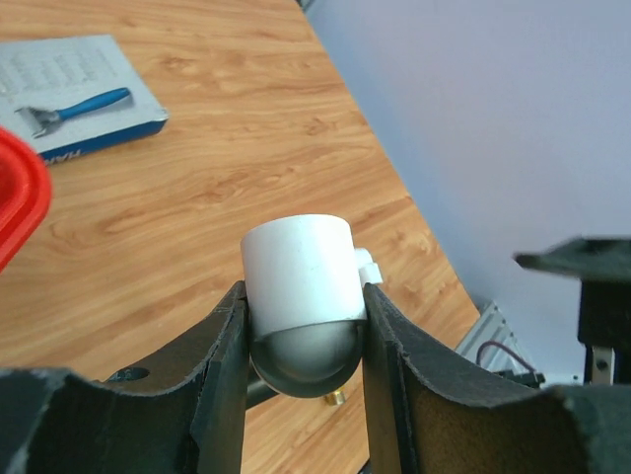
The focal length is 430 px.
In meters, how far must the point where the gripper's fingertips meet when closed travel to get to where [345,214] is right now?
0.514

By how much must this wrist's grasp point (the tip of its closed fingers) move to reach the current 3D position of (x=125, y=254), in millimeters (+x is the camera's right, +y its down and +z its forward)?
(-183, -2, 265)

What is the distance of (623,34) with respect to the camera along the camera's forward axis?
1.976 ft

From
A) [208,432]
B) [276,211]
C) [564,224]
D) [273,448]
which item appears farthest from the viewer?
[564,224]

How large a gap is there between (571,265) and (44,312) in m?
0.379

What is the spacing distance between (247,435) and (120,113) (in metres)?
0.351

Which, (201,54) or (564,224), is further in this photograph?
(564,224)

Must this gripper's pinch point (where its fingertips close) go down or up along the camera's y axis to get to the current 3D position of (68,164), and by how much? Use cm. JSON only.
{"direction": "up", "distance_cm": 9.0}

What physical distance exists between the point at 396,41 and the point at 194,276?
0.609 meters

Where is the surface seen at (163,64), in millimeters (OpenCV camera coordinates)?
(-196, -222, 547)

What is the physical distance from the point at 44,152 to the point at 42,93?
66 millimetres

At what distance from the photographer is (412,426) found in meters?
0.070

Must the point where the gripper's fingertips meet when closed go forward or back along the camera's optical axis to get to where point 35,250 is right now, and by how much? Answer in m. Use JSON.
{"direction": "forward", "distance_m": 0.215}

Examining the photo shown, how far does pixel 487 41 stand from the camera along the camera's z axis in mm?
710

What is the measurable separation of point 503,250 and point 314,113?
42.7cm

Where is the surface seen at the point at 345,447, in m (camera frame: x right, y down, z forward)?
(0.034, 0.240, 0.481)

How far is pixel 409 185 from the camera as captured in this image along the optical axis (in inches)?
34.08

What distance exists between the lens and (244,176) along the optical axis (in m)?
0.556

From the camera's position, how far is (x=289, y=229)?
0.116 m

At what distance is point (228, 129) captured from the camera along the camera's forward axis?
1.882ft

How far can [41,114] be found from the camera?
38.5 cm

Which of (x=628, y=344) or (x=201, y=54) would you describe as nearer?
(x=628, y=344)

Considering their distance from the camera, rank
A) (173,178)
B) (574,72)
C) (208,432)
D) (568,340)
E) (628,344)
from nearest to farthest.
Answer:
(208,432)
(628,344)
(173,178)
(574,72)
(568,340)

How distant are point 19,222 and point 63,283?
25.5cm

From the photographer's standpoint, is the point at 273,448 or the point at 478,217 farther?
the point at 478,217

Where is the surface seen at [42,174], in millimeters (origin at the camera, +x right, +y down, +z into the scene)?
(-101, -23, 157)

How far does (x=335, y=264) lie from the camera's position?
11.7 centimetres
